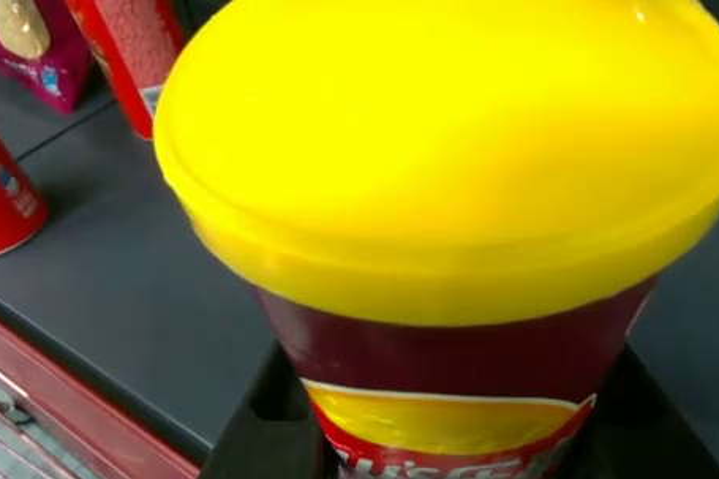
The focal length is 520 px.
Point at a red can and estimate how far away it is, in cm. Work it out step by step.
Pixel: (131, 29)
Opposite edges: (103, 72), (183, 30)
Size in the image = √((183 - 103)² + (72 - 30)²) = 90 px
Actual size ≈ 6.1 cm
Distance = focal length · actual size / size in the image = 520 · 6.1 / 90 = 35.2 cm
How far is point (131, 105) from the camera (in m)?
0.371
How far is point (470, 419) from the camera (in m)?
0.063
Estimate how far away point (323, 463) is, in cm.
7.8
